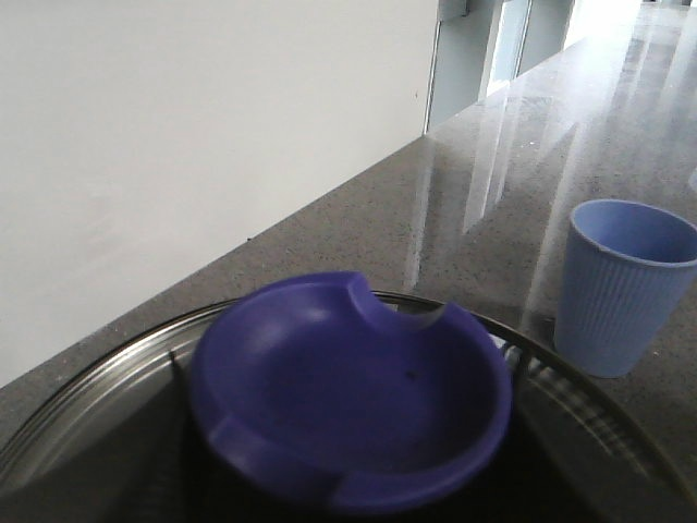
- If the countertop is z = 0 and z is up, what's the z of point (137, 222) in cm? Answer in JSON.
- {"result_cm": 7.0}
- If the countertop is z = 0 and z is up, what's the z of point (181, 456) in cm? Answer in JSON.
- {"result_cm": 21.0}
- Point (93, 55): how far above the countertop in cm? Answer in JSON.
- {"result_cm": 18.7}
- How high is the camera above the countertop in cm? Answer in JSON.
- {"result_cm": 27.9}
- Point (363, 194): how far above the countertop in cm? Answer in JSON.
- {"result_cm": 0.0}
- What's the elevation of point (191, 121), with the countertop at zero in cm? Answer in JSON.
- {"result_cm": 12.9}
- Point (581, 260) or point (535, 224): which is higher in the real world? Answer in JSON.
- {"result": "point (581, 260)"}
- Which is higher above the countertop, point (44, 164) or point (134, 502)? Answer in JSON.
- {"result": "point (134, 502)"}
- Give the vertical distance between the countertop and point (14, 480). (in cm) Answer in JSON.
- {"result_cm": 14.6}
